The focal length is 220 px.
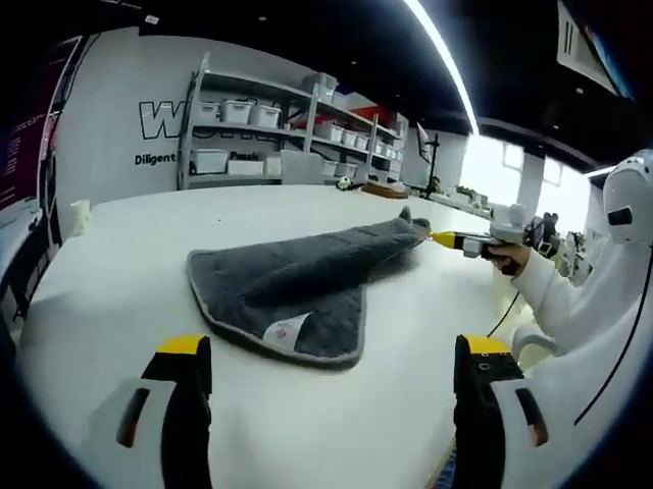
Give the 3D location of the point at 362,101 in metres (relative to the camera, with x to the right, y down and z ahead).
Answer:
(0.700, -3.160, 3.989)

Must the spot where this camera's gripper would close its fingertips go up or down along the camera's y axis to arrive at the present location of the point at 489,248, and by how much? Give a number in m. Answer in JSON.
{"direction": "up", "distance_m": 0.043}

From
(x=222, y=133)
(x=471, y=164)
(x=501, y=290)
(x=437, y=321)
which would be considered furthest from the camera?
(x=471, y=164)

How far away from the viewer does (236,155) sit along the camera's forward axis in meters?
2.52

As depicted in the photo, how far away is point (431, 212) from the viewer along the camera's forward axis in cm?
118.0

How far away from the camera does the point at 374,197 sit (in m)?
1.36

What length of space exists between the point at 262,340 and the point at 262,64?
135.07 inches

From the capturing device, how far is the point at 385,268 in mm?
391

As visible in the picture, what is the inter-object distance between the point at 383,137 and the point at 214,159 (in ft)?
13.14

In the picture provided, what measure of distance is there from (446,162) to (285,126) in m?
4.71

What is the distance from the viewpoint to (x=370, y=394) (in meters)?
0.15

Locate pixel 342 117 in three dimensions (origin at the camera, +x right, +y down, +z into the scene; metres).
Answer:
(0.198, -2.223, 3.330)

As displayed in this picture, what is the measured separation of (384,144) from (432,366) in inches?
173.33

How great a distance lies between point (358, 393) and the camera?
0.497ft

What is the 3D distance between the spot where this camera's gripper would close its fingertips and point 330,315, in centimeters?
11.9

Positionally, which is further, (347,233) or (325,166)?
(325,166)

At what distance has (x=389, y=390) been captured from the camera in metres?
0.15

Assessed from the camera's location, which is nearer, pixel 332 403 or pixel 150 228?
pixel 332 403

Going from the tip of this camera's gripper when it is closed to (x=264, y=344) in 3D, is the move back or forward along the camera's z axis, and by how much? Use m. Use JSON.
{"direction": "forward", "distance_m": 0.057}

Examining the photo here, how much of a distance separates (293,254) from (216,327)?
20.4 centimetres

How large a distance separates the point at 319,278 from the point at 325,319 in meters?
0.07

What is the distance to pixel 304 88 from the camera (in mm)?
2572

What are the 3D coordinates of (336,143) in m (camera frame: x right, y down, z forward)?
(0.077, -1.521, 3.004)

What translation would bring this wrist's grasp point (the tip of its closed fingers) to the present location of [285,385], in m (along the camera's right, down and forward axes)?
(-0.036, 0.069, 0.026)

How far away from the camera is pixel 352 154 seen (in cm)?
418.6

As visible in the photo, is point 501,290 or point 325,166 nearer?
point 501,290

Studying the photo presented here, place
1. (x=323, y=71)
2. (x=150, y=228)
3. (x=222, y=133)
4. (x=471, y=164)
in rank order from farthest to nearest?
(x=471, y=164)
(x=323, y=71)
(x=222, y=133)
(x=150, y=228)
